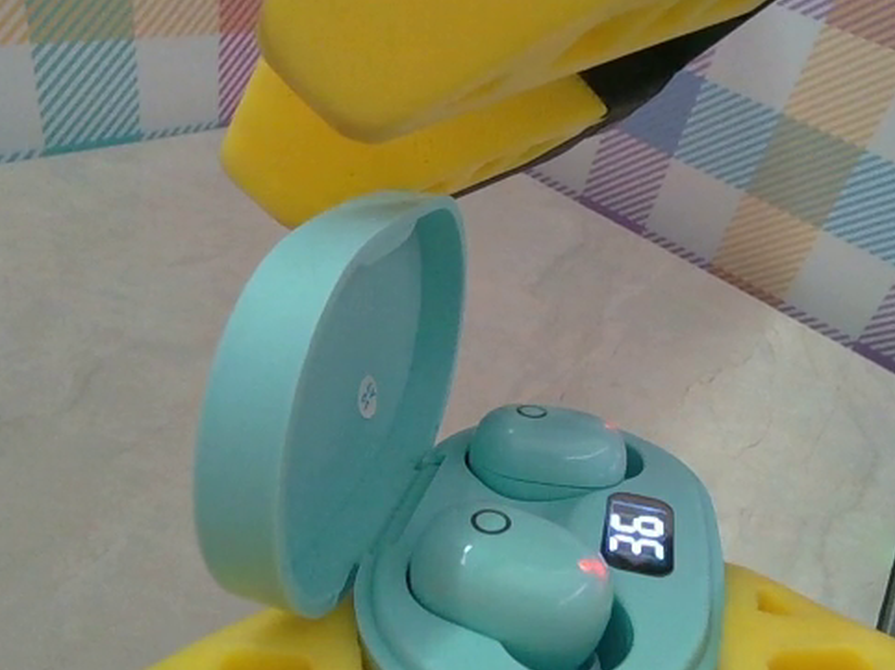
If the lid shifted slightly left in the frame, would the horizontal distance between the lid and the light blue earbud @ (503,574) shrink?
No
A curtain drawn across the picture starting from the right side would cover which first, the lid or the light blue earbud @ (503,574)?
The light blue earbud
